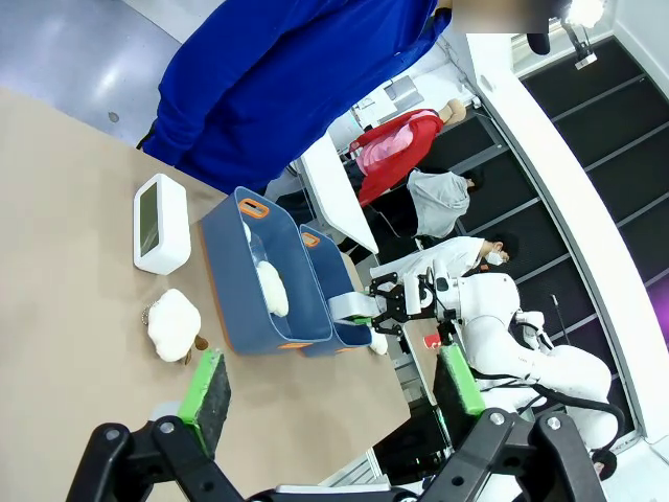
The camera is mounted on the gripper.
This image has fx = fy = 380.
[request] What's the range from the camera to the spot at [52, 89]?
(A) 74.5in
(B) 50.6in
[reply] (B)
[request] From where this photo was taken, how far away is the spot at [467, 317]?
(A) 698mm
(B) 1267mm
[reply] (A)
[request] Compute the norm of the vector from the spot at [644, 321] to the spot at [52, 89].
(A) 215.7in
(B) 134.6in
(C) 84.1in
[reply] (A)
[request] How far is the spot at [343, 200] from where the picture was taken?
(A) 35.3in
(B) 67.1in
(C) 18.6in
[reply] (B)
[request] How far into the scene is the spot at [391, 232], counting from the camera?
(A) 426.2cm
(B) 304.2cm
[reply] (A)
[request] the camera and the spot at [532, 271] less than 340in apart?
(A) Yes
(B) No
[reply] (A)
